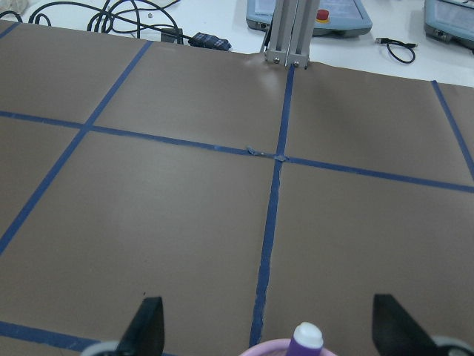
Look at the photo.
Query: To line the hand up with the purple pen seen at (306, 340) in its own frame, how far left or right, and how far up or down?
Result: It's 2.1 centimeters right and 2.4 centimeters down in the gripper's frame.
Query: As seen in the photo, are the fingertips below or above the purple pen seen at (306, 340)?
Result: In the photo, the fingertips are above the purple pen seen at (306, 340).
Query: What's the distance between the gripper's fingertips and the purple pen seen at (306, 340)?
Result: I estimate 3.4 centimeters.
